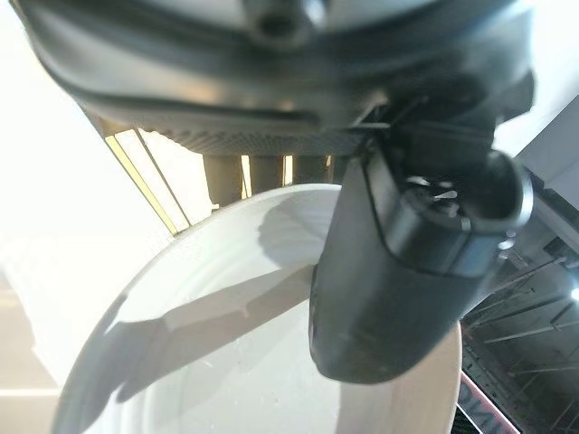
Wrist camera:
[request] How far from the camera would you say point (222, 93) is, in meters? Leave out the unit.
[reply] 0.064
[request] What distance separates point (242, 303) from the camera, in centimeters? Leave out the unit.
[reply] 11.7
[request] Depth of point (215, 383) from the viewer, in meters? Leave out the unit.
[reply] 0.110
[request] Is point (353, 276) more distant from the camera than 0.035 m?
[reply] Yes
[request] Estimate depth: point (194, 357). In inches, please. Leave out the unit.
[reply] 4.3
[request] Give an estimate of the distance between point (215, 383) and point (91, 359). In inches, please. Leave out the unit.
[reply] 1.8
